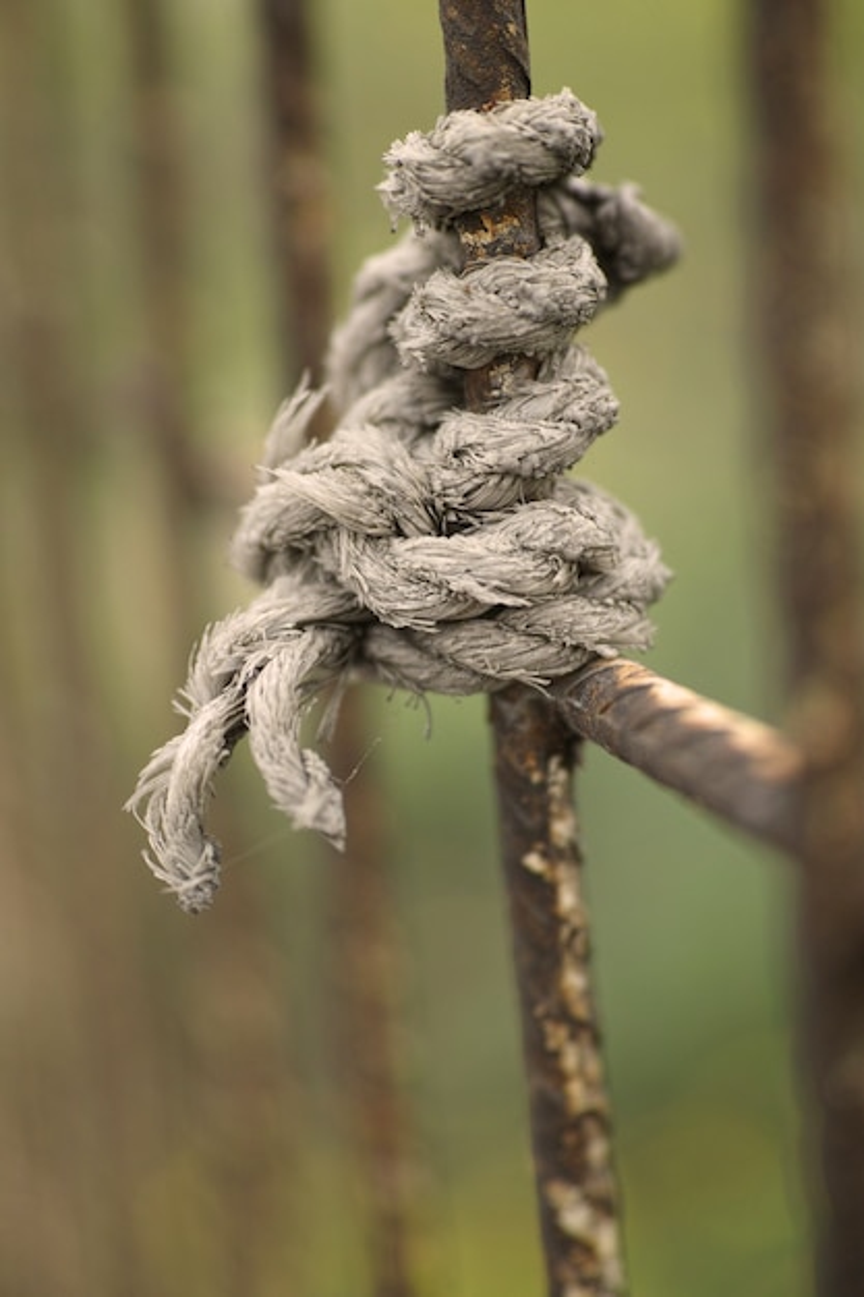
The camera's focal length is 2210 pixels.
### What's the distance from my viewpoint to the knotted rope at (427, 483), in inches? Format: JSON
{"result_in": 10.3}

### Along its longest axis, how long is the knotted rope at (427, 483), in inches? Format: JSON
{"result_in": 4.1}

